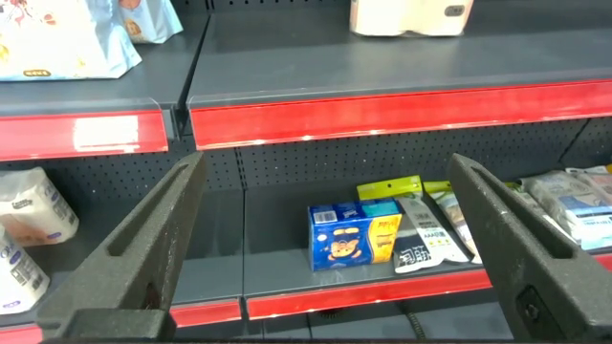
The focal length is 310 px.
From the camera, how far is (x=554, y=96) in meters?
0.332

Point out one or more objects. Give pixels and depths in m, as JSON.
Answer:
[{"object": "blue box", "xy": [354, 234], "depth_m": 0.561}]

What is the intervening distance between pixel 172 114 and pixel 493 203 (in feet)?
0.918

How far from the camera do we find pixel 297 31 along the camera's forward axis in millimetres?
449

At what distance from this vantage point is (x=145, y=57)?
1.228ft

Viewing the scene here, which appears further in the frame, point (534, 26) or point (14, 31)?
point (534, 26)

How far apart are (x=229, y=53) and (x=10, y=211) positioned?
55.1 centimetres

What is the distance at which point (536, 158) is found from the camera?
0.864m

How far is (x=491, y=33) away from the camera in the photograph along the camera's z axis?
1.436 feet

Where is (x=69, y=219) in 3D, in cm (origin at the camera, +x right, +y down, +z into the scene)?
(-52.9, 9.0, 68.3)

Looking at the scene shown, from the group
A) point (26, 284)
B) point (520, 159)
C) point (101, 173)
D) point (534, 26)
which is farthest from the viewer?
point (520, 159)

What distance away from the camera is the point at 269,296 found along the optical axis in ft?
1.928

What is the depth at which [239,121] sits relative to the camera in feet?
0.981

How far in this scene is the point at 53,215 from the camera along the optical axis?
633 mm

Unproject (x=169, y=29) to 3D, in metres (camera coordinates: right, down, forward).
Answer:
(-0.189, -0.207, 0.423)

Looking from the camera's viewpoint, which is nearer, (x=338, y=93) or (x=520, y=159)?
(x=338, y=93)

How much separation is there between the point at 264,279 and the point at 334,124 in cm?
40.7

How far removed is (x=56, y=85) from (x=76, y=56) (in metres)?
0.039
